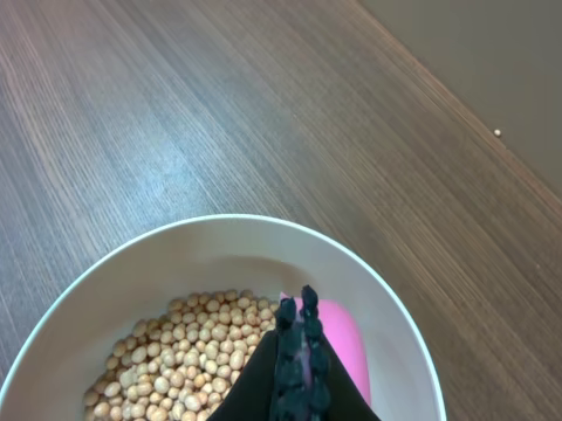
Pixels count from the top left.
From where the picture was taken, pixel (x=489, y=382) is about 25.6 cm away.
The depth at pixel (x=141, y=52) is 36.6 cm.
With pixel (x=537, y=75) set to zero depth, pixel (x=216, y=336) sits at -11.4 cm.
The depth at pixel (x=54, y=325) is 15.3 cm.
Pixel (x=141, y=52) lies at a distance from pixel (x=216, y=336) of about 29.2 cm.
